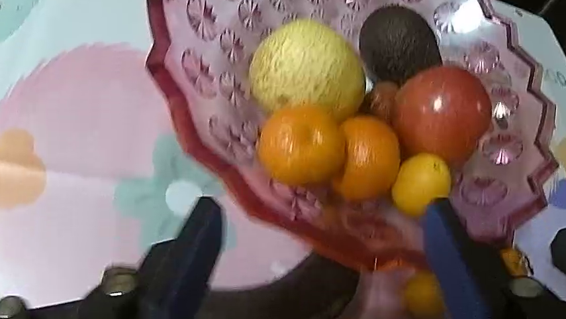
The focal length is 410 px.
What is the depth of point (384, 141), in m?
0.206
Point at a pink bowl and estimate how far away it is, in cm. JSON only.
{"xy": [215, 11], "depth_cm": 24.6}
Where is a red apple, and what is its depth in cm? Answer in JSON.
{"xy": [441, 111], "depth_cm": 21.5}
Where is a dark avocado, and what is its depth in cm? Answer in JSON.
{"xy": [400, 44], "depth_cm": 26.8}
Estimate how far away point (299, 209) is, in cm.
17.2
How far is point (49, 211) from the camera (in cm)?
18.2
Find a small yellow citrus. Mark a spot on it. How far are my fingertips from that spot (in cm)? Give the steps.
Where the fingertips would meet: pixel (318, 210), depth ≈ 13.1 cm
Small yellow citrus: pixel (421, 182), depth ≈ 20.1 cm
Forward = object depth - fingertip depth = 20.1 - 13.1 = 7.0 cm
Right of the fingertips ≈ 5.2 cm
Down from the fingertips ≈ 0.5 cm
Straight-line distance = √(forward² + right² + down²) = √(7.0² + 5.2² + 0.5²) = 8.7 cm
